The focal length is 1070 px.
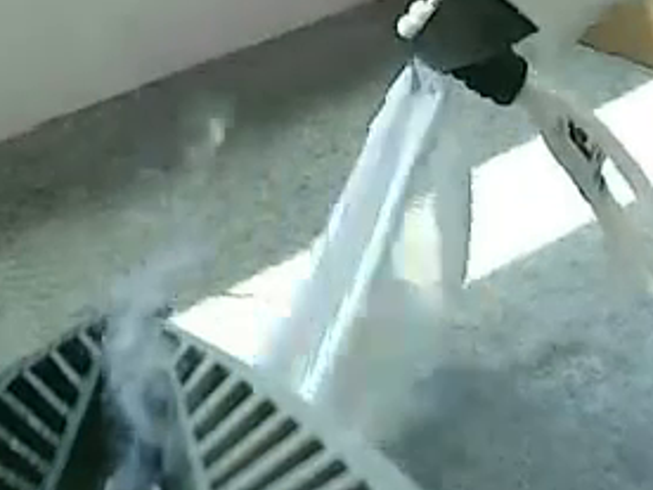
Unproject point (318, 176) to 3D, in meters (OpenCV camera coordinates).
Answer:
(-0.004, -0.035, 0.548)

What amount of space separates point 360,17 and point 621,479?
0.384 m

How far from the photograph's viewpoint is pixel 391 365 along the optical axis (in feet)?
1.440

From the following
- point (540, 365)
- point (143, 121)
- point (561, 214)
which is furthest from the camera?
point (143, 121)

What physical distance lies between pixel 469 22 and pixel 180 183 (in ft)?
0.859

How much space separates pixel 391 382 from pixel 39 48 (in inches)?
11.77

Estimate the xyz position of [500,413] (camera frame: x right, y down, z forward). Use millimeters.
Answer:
(64, 62, 418)

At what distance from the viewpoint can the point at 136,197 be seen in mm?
539

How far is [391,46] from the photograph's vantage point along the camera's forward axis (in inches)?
25.91

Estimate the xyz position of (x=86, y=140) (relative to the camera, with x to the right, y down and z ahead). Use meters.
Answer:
(-0.134, -0.058, 0.584)

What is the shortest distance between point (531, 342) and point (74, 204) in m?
0.233

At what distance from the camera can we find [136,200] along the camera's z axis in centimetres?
53.7

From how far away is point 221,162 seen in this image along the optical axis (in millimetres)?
562

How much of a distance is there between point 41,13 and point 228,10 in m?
0.131

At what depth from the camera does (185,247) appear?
19.90 inches

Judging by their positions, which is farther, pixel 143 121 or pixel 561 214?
pixel 143 121

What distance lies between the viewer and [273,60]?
0.652 metres

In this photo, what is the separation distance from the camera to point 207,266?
1.618 ft

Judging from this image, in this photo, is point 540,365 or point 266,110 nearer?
point 540,365

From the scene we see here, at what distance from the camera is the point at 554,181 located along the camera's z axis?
0.536 metres

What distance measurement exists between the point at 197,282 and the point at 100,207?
8.5 centimetres

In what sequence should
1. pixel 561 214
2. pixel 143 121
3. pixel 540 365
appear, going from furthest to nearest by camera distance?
1. pixel 143 121
2. pixel 561 214
3. pixel 540 365

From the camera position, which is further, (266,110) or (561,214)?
(266,110)
